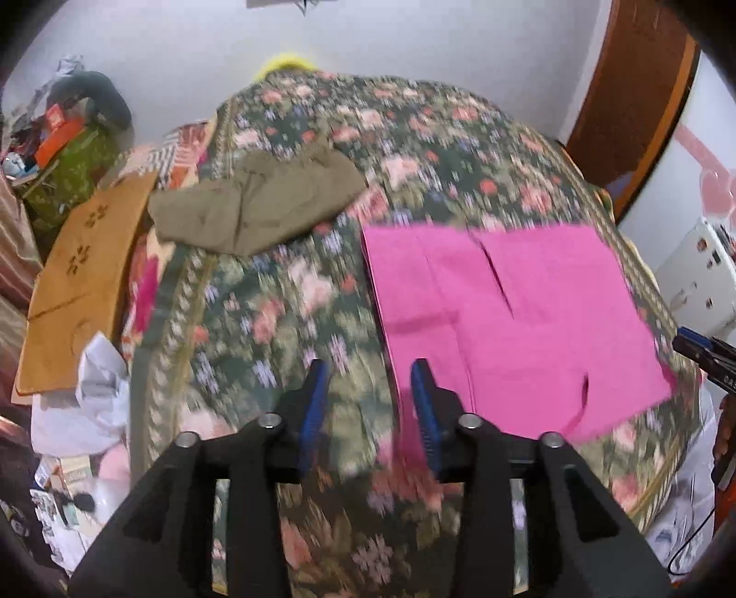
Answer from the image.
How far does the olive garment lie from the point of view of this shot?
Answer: The camera is 38.5 cm from the olive garment.
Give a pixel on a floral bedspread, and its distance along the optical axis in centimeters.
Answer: column 285, row 295, 28.1 cm
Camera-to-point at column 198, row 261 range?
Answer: That's 29.6 cm.
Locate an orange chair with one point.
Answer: I don't see any orange chair in this image.
